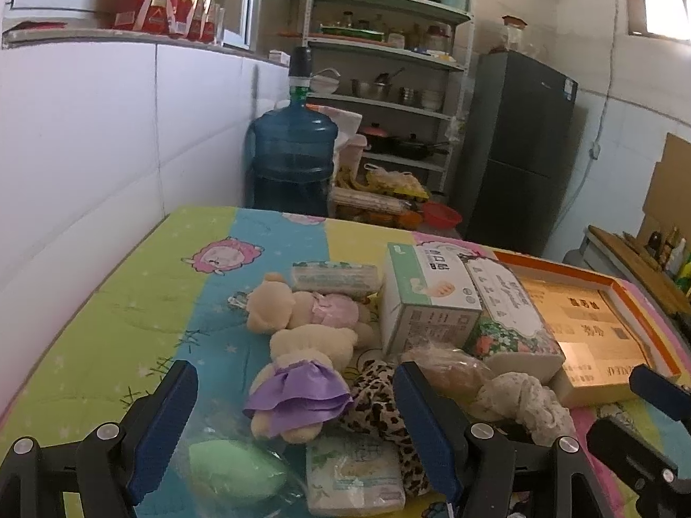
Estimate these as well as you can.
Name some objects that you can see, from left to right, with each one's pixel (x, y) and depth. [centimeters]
- green item in plastic bag: [240, 472]; 14.0 cm
- teddy bear: [273, 306]; 24.8 cm
- blue water jug: [289, 150]; 91.0 cm
- teddy bear: [303, 388]; 16.4 cm
- white tissue packet: [348, 474]; 15.3 cm
- leopard print cloth: [373, 411]; 15.4 cm
- metal shelf: [381, 50]; 150.1 cm
- green and white box: [431, 294]; 21.9 cm
- white tissue packet: [510, 334]; 19.9 cm
- dark gray refrigerator: [516, 162]; 153.1 cm

